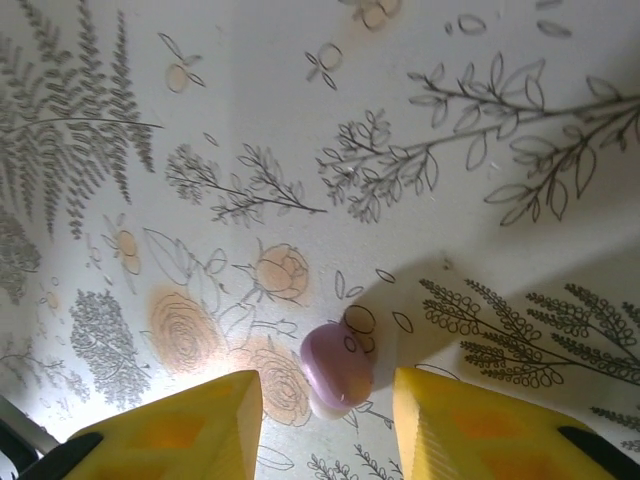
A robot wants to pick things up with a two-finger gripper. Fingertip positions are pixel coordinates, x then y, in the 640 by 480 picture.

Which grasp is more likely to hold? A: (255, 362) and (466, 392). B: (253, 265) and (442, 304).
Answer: A

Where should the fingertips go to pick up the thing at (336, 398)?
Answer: [[285, 352], [418, 389]]

